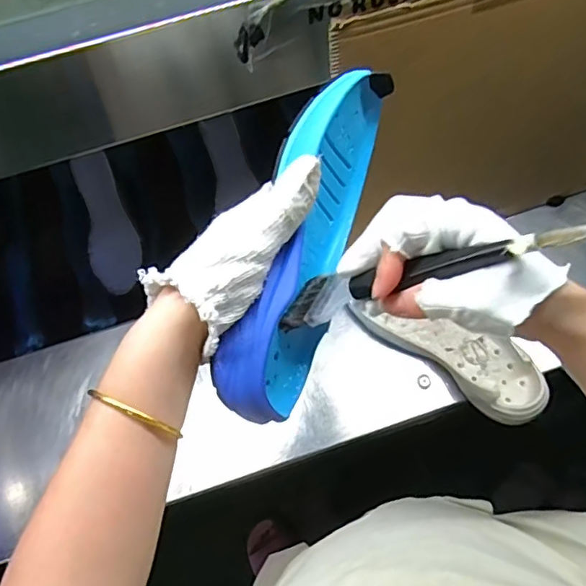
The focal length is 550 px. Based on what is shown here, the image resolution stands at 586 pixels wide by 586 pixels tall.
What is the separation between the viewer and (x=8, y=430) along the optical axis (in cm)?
69.4

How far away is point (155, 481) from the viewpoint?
319 mm

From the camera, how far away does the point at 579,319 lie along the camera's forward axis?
0.29 m

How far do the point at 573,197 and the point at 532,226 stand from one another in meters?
0.07

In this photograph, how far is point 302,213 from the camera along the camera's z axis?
0.33 m

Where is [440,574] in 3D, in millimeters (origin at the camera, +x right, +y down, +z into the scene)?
(68, 130, 255)

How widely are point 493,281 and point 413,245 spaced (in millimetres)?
46

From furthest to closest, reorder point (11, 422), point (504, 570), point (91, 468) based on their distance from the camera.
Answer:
1. point (11, 422)
2. point (91, 468)
3. point (504, 570)

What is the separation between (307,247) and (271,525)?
3.427ft

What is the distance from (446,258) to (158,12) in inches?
9.91

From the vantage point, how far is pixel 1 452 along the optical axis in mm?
681

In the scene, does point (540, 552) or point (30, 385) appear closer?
point (540, 552)

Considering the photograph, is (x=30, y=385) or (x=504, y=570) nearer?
(x=504, y=570)

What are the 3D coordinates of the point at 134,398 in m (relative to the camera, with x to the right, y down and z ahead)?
(-0.087, 0.058, 0.305)

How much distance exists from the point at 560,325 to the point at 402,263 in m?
0.09

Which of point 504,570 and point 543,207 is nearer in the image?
point 504,570

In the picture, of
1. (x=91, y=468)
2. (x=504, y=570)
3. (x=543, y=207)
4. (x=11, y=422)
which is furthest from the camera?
(x=543, y=207)

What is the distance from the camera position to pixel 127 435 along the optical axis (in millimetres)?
302

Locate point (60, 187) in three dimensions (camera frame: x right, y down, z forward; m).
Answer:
(-0.343, -0.155, 0.816)

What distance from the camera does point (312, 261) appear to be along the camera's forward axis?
38.6cm

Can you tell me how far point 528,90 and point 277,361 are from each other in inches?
19.56

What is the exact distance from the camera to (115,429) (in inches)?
11.88

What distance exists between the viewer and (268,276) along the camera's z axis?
1.102 ft
